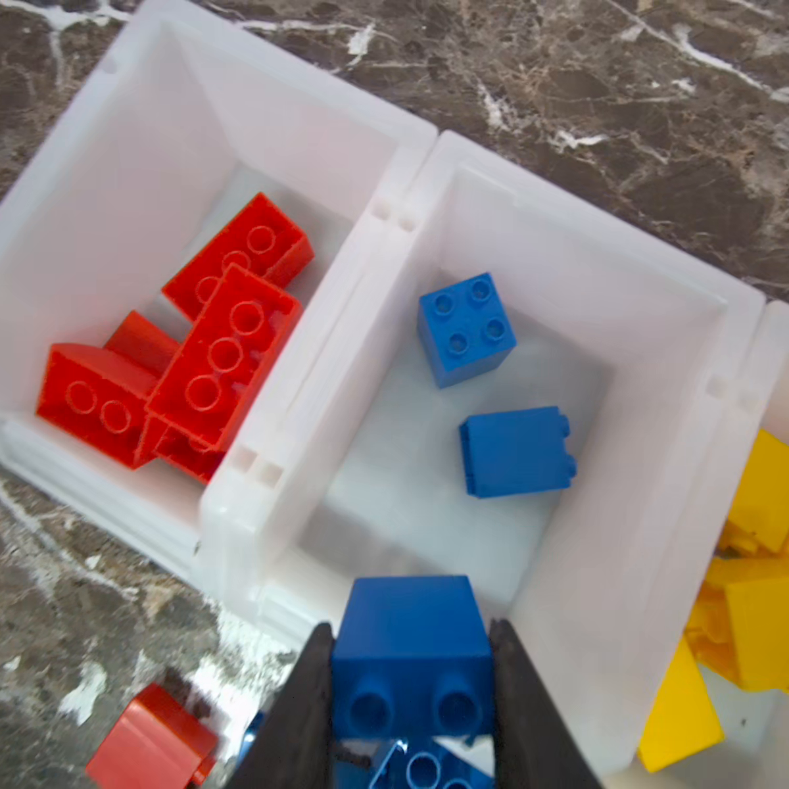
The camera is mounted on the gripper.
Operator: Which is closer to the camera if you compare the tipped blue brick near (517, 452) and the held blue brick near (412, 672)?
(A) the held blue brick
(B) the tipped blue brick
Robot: A
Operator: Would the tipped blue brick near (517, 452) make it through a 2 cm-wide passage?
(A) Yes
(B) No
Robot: B
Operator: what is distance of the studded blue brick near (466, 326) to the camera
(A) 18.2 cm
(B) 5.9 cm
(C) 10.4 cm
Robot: A
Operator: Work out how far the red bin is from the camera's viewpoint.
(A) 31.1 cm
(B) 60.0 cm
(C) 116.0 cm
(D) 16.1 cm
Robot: D
